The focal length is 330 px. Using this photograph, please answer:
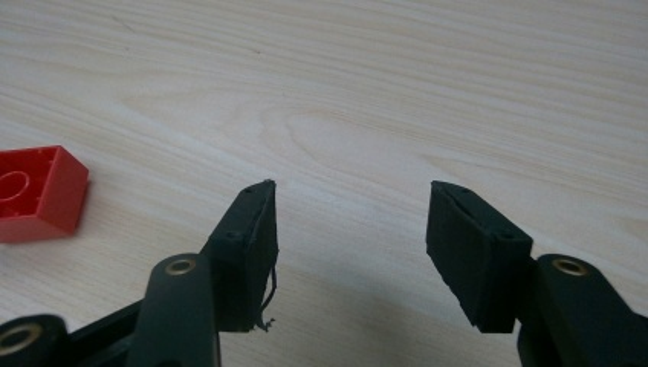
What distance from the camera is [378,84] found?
18.1 cm

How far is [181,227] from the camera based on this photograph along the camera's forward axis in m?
0.138

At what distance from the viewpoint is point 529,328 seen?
67 mm

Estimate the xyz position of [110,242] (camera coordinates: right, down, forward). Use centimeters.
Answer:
(-8.7, 2.4, 13.5)

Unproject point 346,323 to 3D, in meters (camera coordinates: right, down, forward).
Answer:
(0.008, 0.051, 0.120)

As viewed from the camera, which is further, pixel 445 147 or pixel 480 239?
pixel 445 147

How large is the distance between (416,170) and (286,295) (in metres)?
0.080

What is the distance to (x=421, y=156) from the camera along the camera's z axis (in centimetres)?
15.7

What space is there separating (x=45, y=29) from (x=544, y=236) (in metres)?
0.295

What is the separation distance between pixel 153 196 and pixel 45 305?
2.13 inches

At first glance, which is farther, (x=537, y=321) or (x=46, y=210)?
(x=46, y=210)

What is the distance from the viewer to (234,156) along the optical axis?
15.6 centimetres

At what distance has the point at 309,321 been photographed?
120 millimetres

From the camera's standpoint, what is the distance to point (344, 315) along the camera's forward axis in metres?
0.121

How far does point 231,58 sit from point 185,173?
0.256 ft

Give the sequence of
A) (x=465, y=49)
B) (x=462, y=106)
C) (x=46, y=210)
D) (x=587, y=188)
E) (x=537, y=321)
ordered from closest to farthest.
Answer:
(x=537, y=321) → (x=46, y=210) → (x=587, y=188) → (x=462, y=106) → (x=465, y=49)

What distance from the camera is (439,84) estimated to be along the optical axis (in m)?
0.181
